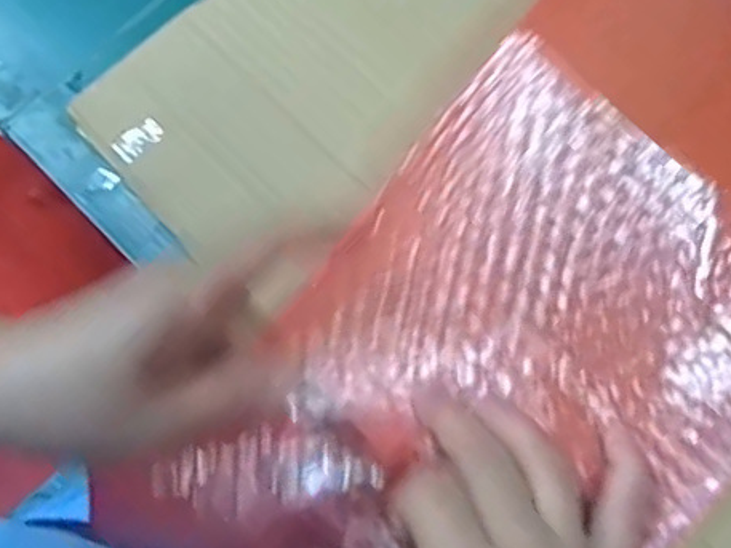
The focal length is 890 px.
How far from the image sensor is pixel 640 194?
1.185 feet

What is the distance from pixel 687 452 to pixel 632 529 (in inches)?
1.61

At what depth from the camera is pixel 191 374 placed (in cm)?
34.6

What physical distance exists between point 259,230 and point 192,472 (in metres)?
0.097

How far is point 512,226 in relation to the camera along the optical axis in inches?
14.57

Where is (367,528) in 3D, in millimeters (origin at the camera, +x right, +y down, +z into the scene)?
(1, 100, 369)

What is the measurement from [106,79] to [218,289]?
151 mm

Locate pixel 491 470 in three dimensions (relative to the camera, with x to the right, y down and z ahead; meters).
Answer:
(0.047, 0.071, 0.337)

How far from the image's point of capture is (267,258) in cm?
35.8

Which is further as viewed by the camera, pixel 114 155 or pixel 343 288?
pixel 114 155

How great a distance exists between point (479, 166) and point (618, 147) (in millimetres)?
57

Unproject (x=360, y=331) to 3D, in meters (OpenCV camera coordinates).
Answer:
(-0.002, 0.023, 0.372)

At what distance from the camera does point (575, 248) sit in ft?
1.212

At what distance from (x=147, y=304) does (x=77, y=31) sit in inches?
7.21

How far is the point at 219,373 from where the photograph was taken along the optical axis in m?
0.352

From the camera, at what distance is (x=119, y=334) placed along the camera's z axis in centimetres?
34.1

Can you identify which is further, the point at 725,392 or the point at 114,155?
the point at 114,155

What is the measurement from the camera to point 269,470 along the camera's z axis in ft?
1.186

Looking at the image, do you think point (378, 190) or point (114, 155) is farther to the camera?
point (114, 155)

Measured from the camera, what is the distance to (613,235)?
0.367 meters

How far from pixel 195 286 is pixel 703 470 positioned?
8.41 inches
